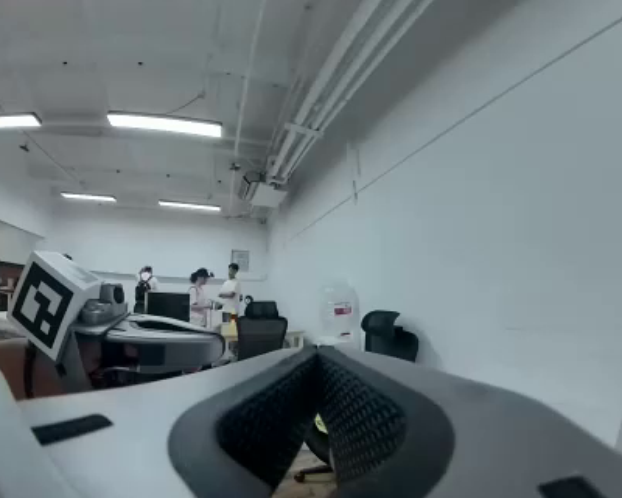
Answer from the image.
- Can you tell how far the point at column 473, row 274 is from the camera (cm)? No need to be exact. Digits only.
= 103
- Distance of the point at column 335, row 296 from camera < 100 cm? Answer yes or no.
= No.
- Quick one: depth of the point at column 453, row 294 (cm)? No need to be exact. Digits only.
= 115
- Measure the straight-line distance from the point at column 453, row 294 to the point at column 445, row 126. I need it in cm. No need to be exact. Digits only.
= 97
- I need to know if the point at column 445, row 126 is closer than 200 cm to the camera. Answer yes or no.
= Yes.
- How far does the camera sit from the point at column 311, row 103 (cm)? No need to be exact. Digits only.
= 173
